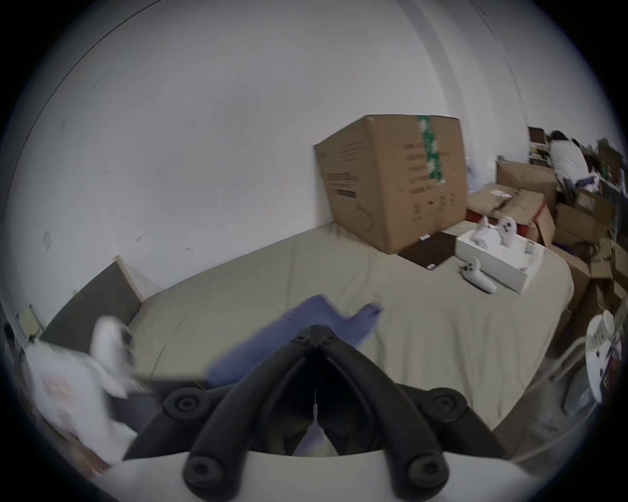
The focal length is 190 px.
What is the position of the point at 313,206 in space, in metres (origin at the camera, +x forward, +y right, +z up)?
(1.128, -0.002, 0.277)

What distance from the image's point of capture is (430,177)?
57.5 cm

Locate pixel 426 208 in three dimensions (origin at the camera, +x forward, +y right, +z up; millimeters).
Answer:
(621, 435, 166)

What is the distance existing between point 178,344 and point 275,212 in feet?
2.790

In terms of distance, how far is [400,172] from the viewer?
0.543 metres

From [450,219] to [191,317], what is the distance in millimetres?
1180

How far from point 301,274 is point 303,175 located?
2.105 ft

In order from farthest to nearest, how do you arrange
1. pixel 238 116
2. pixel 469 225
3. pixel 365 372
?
pixel 238 116
pixel 469 225
pixel 365 372

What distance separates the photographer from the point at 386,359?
1.012 feet

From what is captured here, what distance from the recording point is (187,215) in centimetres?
92.2

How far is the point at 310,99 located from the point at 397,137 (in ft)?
2.348

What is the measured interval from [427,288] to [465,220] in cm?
56.9

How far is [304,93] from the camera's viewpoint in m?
0.845

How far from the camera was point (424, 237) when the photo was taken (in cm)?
66.5

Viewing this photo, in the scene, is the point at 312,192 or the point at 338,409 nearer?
the point at 338,409

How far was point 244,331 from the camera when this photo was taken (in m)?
0.491

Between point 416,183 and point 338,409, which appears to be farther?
point 416,183

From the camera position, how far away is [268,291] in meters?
0.651

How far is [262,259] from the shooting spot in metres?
0.928

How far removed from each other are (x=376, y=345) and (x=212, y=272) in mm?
967

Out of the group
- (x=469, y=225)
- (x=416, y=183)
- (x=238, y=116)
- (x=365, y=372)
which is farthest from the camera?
(x=238, y=116)

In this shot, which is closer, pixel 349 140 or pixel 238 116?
pixel 349 140

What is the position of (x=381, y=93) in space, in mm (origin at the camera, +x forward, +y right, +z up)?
(923, 472, 1098)
